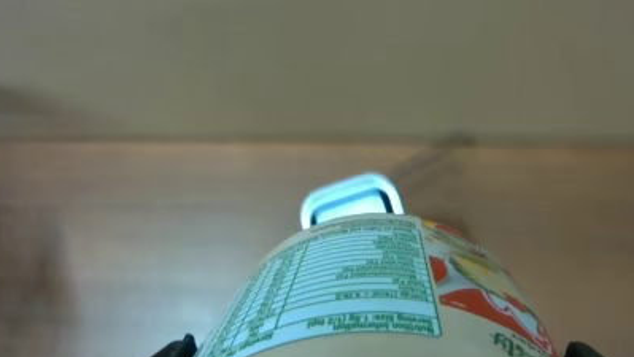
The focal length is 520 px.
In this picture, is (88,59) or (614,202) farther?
(88,59)

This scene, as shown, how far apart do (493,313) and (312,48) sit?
1.389 ft

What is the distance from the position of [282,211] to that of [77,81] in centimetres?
28.4

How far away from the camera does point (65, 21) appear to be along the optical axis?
53.5 cm

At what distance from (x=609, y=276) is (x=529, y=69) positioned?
19.4cm

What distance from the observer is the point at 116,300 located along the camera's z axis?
0.599 m

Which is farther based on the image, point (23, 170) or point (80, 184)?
point (23, 170)

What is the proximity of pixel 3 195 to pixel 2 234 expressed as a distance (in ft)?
0.214

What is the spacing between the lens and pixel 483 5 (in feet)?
1.241

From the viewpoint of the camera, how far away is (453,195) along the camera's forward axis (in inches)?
20.18

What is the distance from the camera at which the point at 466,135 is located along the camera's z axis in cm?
53.1

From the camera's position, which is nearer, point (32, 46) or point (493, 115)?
point (493, 115)

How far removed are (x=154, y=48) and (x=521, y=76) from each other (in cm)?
35.7

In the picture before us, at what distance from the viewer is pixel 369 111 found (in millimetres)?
539

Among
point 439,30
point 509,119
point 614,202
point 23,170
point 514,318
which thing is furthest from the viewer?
point 23,170

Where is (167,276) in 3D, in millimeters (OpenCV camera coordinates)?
(-161, 108, 590)

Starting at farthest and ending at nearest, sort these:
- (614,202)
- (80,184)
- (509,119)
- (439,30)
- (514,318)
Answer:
(80,184)
(509,119)
(614,202)
(439,30)
(514,318)

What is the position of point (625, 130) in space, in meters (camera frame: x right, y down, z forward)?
(0.294, -0.046, 0.457)

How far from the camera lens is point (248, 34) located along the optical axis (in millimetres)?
479

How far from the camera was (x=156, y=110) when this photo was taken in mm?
645

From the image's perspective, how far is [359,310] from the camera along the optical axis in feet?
0.236

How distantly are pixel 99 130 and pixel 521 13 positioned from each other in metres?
0.567

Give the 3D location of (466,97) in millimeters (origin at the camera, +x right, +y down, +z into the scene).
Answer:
(143, -77, 477)
